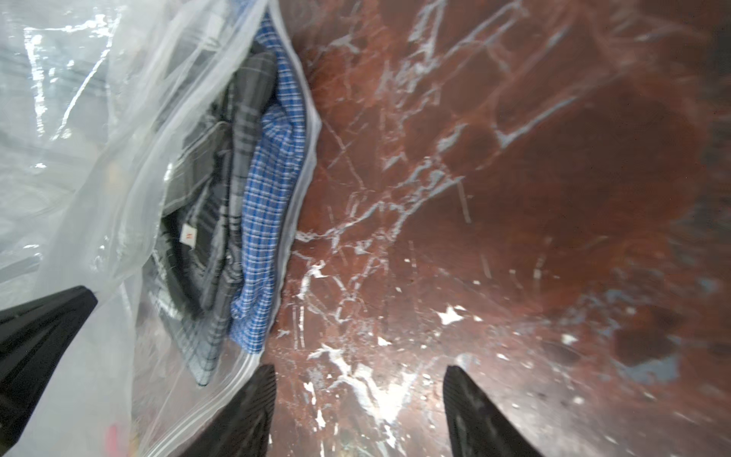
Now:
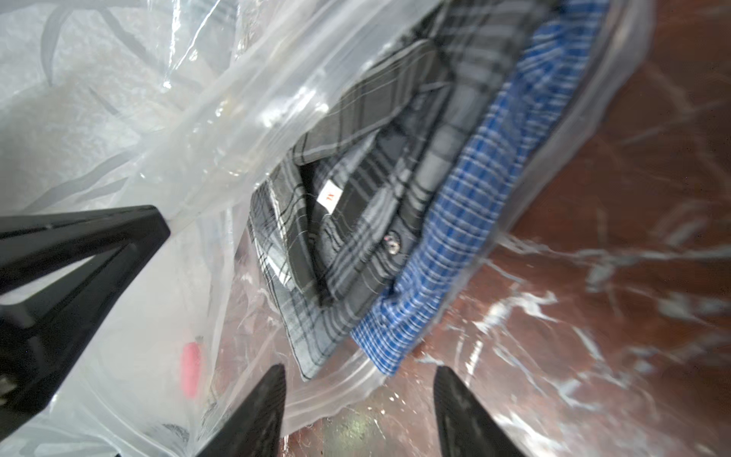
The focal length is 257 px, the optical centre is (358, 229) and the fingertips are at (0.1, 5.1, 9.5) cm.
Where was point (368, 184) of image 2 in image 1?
[210, 220]
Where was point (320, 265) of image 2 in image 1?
[193, 290]
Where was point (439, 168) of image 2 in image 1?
[237, 201]
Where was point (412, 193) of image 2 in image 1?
[229, 220]
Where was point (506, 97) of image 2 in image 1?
[259, 155]
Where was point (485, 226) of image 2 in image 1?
[273, 230]
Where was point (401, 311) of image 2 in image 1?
[244, 301]
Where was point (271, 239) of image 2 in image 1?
[156, 283]
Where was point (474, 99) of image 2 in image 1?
[241, 159]
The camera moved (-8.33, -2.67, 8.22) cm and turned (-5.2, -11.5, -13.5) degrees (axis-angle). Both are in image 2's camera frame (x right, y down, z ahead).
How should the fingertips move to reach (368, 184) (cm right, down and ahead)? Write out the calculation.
In image 1: (210, 220)
Lens distortion: small
Without the rotation = (210, 220) rotated by (5.2, 11.5, 13.5) degrees = (279, 172)
Shift in x = 279 - 368 = -89 px
Pixels from centre = 279 - 358 = -79 px
Depth = (focal length * move right - pixels from centre * move ahead) / shift = (257 * (-8.33) - (-79) * 8.22) / (-89) = (-2140.81 - (-649.38)) / (-89) = -1491.43 / (-89) = 16.8 cm
Right of the camera: about 0.6 cm
Down from the camera: about -2.7 cm
Offset = (right, down, depth) - fingertips = (0.6, -2.7, 16.8) - (0.1, 5.1, 9.5) = (0.5, -7.8, 7.3) cm
Between the fingers? no
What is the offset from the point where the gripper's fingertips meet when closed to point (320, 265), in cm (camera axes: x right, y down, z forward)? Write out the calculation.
In image 1: (193, 290)
Lens distortion: small
Without the rotation = (193, 290) rotated by (5.2, 11.5, 13.5) degrees = (253, 231)
Shift in x = 253 - 320 = -67 px
Pixels from centre = 253 - 358 = -105 px
Depth = (focal length * move right - pixels from centre * move ahead) / shift = (257 * (-8.33) - (-105) * 8.22) / (-67) = (-2140.81 - (-863.1)) / (-67) = -1277.71 / (-67) = 19.1 cm
Right of the camera: about -2.9 cm
Down from the camera: about 2.5 cm
Offset = (right, down, depth) - fingertips = (-2.9, 2.5, 19.1) - (0.1, 5.1, 9.5) = (-3.0, -2.6, 9.6) cm
Between the fingers? no
